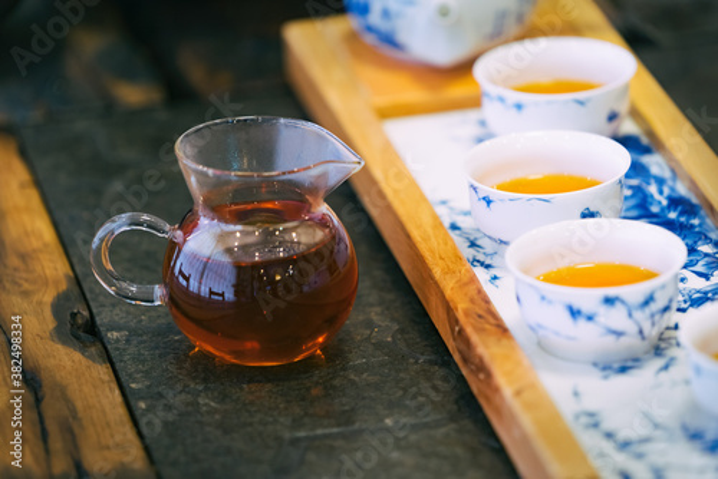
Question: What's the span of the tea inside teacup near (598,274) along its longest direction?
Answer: 4.4 centimetres

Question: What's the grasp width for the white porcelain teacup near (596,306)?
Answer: 5.7 centimetres

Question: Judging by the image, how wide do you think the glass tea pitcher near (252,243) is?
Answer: 9.2 centimetres

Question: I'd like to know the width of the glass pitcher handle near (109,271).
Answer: 3.1 centimetres

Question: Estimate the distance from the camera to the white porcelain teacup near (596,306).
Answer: 56.6 centimetres

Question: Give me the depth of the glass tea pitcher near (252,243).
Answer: 60.5 centimetres

